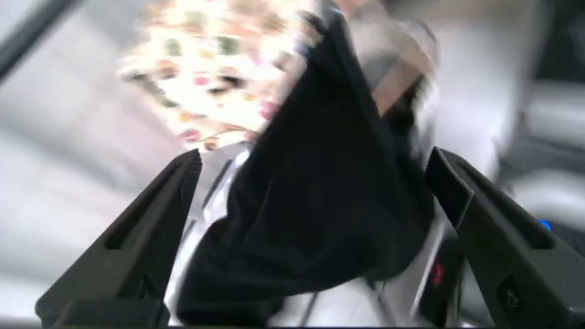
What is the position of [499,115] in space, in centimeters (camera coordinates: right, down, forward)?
(85.5, -20.4, 119.7)

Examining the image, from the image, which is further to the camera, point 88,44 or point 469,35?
point 469,35

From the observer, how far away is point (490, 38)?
4.474 feet

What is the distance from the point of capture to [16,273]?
3.216 feet

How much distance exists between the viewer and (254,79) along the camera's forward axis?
67.0 cm

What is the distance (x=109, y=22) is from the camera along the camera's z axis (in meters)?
1.01

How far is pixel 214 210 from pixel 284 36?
3.543ft

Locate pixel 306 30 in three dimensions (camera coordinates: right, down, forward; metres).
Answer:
(0.033, -0.284, 0.618)

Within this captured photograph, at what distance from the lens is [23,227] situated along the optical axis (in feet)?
3.32

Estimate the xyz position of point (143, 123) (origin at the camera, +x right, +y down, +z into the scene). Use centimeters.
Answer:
(-63.0, -17.9, 126.0)

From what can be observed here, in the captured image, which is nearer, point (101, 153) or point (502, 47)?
point (101, 153)

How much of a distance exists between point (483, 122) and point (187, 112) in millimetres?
1157

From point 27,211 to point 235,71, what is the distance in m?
0.95

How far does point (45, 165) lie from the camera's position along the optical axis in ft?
3.31

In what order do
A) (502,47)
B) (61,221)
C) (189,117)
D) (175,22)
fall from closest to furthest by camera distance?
(175,22), (189,117), (61,221), (502,47)

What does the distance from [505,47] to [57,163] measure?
1.89 meters

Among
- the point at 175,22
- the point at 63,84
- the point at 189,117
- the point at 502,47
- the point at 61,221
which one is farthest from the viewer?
the point at 502,47

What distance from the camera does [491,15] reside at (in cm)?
141.2

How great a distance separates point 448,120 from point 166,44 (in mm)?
1157

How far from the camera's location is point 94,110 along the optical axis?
1087 millimetres

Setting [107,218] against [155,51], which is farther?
[107,218]

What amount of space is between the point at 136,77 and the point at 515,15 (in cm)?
165.2

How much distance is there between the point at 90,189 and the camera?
3.782ft
